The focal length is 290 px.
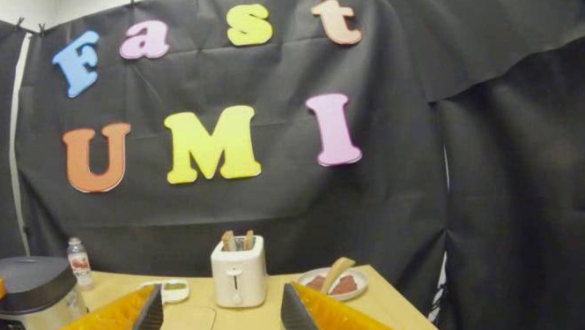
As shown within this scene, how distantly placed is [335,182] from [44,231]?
3.829 ft

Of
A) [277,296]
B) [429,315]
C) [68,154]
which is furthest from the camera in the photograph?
[429,315]

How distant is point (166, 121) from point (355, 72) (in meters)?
0.81

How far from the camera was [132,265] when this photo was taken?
0.89 m

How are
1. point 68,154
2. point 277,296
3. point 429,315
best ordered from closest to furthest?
point 277,296 < point 68,154 < point 429,315

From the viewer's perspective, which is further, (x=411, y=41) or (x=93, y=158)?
(x=411, y=41)

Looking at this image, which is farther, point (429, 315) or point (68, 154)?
point (429, 315)

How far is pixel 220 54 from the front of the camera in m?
1.10

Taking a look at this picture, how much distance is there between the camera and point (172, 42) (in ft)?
3.45

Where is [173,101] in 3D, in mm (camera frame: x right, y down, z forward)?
(-460, -296, 1028)

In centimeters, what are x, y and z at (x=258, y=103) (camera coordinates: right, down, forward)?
(-12.6, -27.5, 109.5)

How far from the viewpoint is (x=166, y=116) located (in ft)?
3.32

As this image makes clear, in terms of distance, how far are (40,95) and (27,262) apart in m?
0.85

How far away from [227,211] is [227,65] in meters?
0.67

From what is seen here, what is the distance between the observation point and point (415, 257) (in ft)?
3.49

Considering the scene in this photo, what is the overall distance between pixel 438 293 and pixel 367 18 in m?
1.47

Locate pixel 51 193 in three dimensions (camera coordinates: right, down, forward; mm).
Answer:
(-909, 120, 794)

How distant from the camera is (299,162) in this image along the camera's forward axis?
1053mm

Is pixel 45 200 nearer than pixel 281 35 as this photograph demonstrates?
Yes

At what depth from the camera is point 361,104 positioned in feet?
3.61

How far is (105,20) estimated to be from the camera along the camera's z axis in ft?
3.10

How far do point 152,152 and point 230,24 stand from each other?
0.75 meters

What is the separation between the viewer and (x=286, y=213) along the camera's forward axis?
102.0 centimetres
